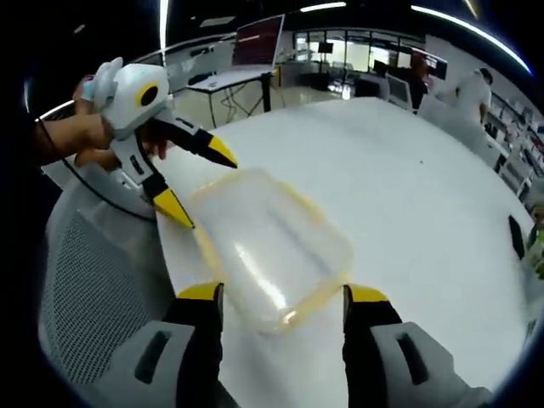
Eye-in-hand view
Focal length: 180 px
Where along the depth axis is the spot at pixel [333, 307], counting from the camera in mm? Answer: 170
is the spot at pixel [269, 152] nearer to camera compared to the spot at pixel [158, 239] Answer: no
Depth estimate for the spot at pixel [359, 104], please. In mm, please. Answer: 677
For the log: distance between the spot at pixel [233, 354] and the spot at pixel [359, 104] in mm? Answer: 931
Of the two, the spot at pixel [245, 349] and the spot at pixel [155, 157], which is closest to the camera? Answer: spot at pixel [245, 349]
